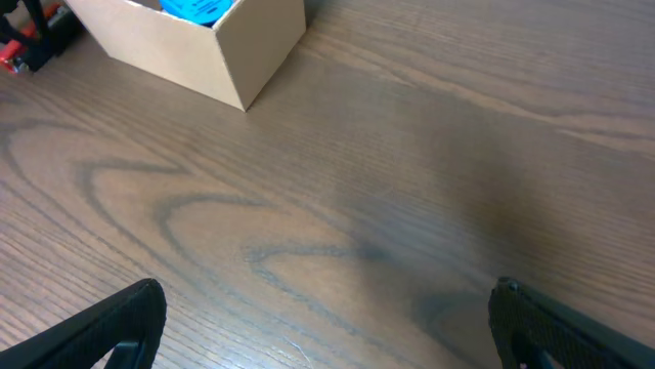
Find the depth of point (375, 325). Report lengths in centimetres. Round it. Close to 25 cm.
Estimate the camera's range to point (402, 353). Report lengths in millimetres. Maybe 240 mm.
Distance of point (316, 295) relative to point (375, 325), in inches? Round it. Around 2 in.
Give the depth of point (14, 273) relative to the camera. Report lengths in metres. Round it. Approximately 0.28 m.
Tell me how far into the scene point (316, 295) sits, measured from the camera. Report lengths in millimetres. It's 260 mm away.
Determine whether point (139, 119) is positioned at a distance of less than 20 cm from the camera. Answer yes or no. no
